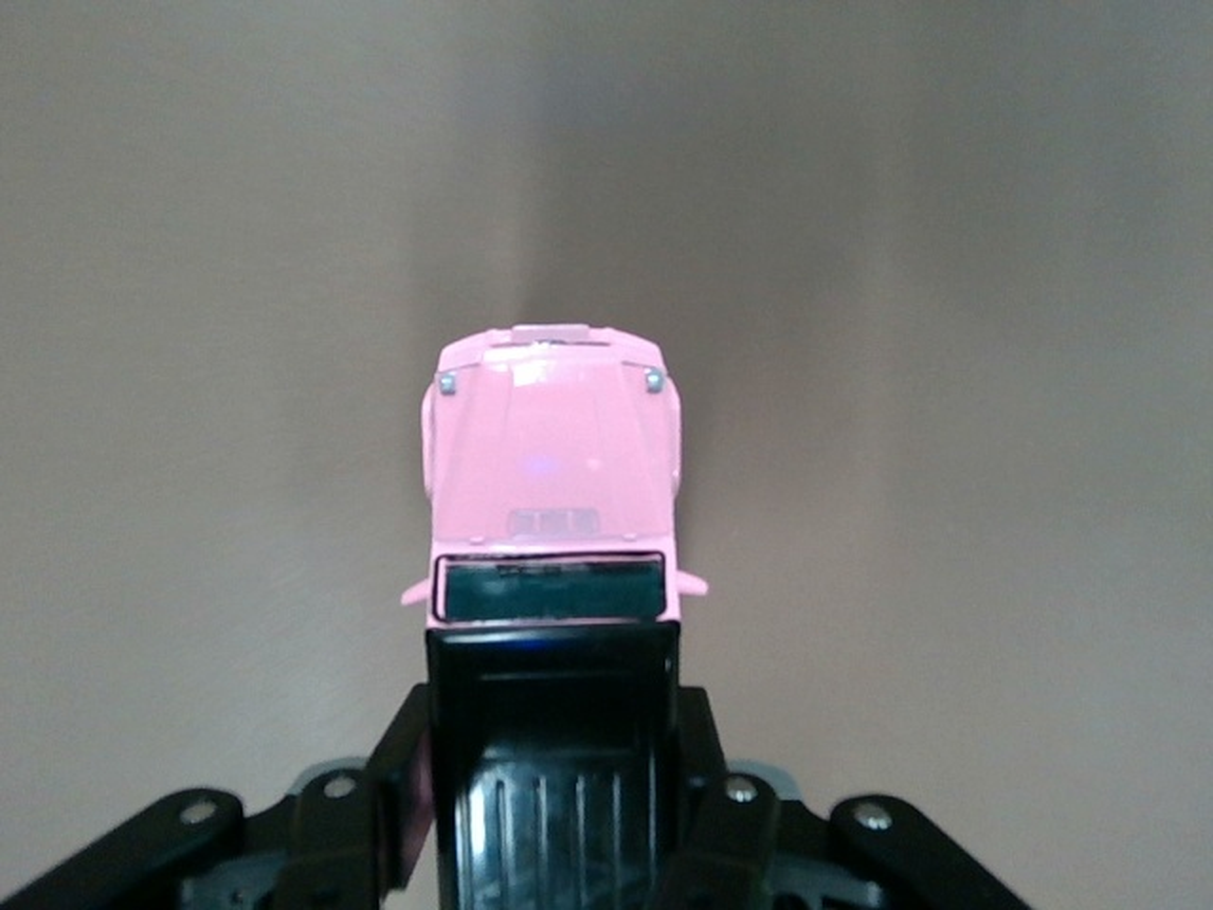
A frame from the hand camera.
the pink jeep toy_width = 49 millimetres
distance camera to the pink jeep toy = 139 millimetres
